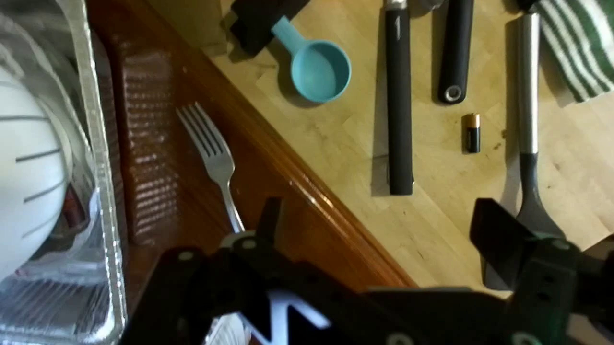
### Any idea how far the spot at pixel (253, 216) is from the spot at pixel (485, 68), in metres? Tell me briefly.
I'd say 0.323 meters.

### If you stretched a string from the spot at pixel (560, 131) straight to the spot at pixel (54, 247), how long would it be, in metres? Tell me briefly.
Somewhere around 0.565 meters.

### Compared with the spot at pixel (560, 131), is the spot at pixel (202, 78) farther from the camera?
No.

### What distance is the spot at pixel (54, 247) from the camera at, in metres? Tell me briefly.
That's 0.333 meters.

